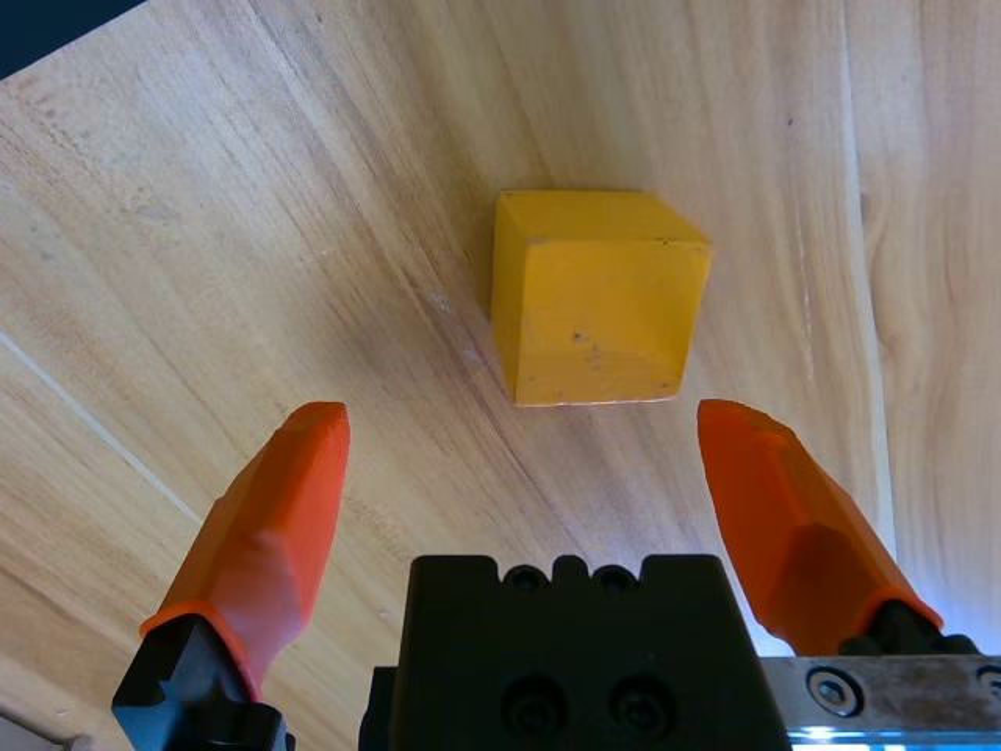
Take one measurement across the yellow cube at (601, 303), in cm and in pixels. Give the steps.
Physical size ≈ 5.1 cm
Opposite edges: (601, 193), (601, 401)
Size in the image = 401 − 193 = 208 px
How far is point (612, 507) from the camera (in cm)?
21.8
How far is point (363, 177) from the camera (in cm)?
14.6
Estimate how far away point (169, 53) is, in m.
0.126
